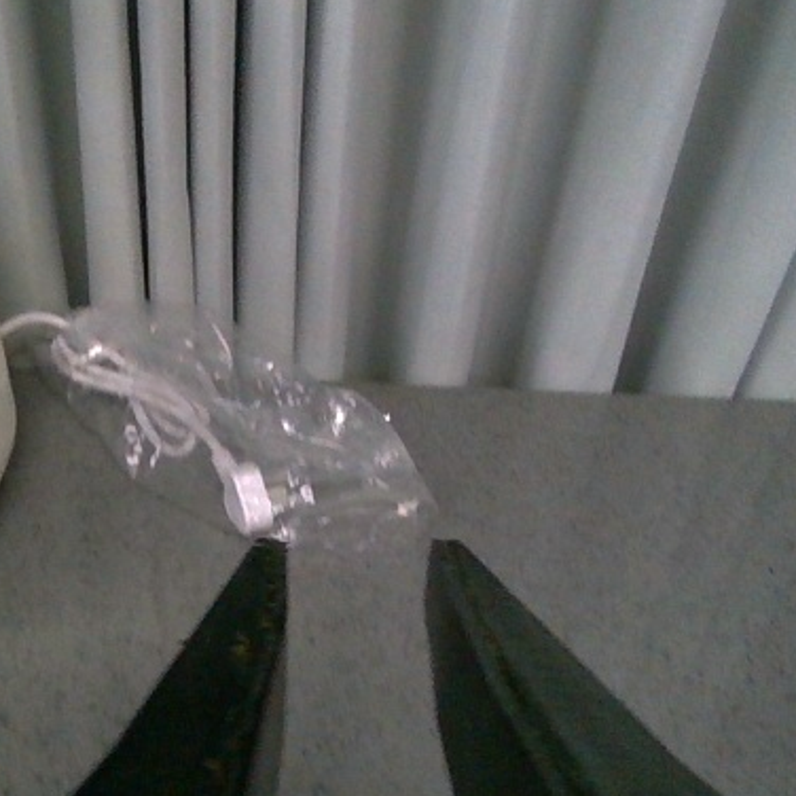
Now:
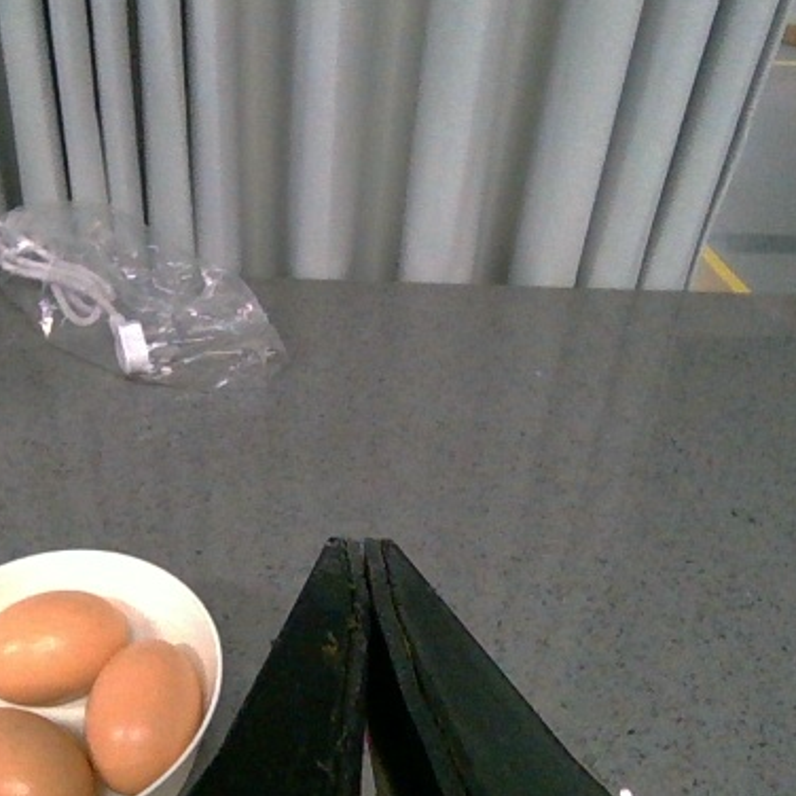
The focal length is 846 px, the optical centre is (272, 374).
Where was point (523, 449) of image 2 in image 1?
[756, 649]
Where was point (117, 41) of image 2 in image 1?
[221, 114]
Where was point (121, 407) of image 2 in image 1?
hidden
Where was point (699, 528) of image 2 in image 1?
out of view
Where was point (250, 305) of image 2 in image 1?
[392, 446]
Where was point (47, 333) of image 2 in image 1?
[134, 469]
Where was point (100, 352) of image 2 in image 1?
[202, 498]
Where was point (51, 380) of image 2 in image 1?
[147, 539]
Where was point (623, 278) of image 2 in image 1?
[791, 387]
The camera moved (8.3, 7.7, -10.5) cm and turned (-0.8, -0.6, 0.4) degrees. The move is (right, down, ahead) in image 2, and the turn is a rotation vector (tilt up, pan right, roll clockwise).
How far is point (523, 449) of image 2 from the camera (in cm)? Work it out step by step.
Match in image 1: (756, 649)
Lens distortion: small
With the camera's turn undone = (756, 649) rotated by (0.8, 0.6, -0.4) degrees = (768, 634)
Disparity in x = 768 - 523 = 245 px
Pixels from centre = 768 - 272 = 496 px
Depth = (focal length × move right - pixels from centre × move ahead) / disparity = (846 × 8.3 - 496 × (-10.5)) / 245 = (7021.8 - (-5208)) / 245 = 12229.8 / 245 = 49.9 cm
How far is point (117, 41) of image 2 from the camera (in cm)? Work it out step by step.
Match in image 1: (221, 114)
Lens distortion: small
With the camera's turn undone = (221, 114) rotated by (0.8, 0.6, -0.4) degrees = (228, 102)
Disparity in x = 228 - 117 = 111 px
Pixels from centre = 228 - 272 = -44 px
Depth = (focal length × move right - pixels from centre × move ahead) / disparity = (846 × 8.3 - (-44) × (-10.5)) / 111 = (7021.8 - 462) / 111 = 6559.8 / 111 = 59.1 cm
